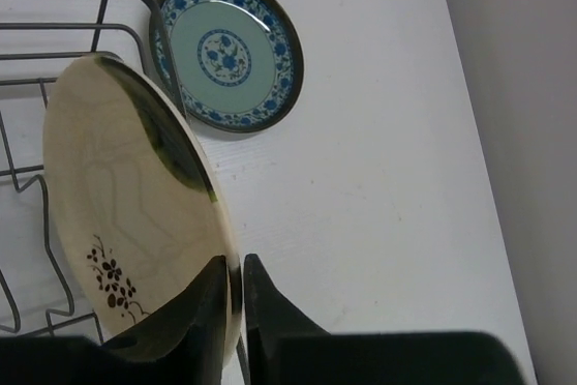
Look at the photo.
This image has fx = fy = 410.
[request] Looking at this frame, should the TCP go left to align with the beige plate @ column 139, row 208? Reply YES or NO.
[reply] YES
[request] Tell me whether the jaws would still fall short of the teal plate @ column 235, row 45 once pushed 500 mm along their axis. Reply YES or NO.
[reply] NO
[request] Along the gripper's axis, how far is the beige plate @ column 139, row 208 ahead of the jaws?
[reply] approximately 4.1 cm
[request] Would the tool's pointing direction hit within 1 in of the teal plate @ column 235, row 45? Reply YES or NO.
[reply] NO
